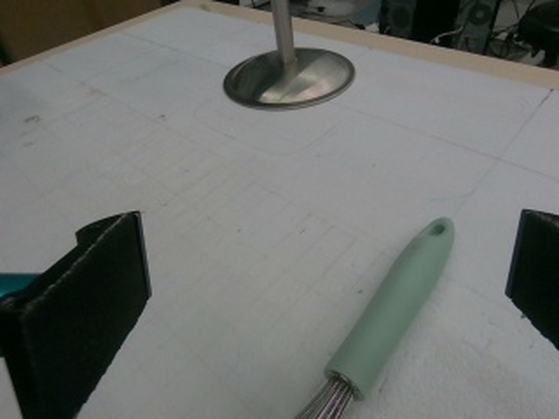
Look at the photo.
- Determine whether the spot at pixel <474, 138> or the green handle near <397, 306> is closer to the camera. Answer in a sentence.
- The green handle near <397, 306> is closest.
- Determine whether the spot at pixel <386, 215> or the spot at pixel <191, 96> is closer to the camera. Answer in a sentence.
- The spot at pixel <386, 215> is closest.
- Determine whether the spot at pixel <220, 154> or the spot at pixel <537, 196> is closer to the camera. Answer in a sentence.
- The spot at pixel <537, 196> is closest.
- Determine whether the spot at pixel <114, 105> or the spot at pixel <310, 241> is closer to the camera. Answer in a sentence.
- The spot at pixel <310, 241> is closest.
